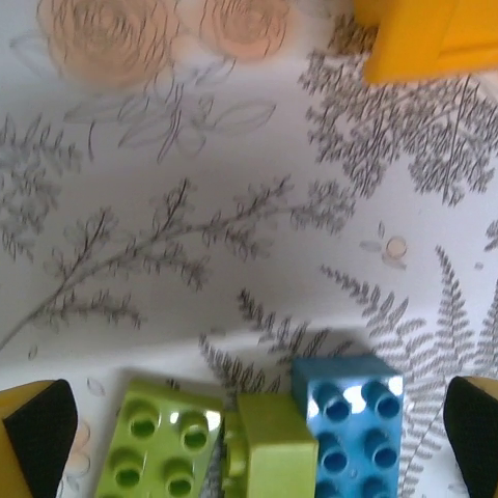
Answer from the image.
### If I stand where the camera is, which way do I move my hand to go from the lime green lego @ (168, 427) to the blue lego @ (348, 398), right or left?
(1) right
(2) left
1

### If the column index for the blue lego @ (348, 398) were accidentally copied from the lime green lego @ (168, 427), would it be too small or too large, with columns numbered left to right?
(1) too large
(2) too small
2

